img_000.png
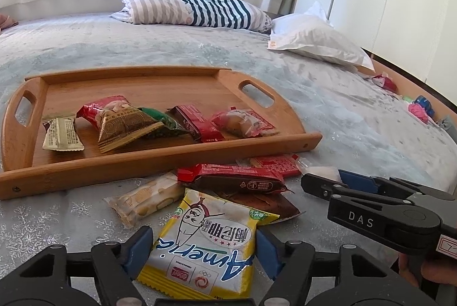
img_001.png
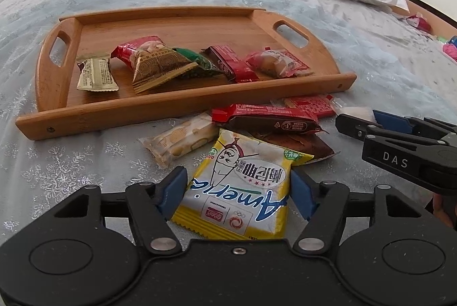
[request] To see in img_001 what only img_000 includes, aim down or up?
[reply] Up.
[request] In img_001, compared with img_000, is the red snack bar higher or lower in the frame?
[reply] Higher.
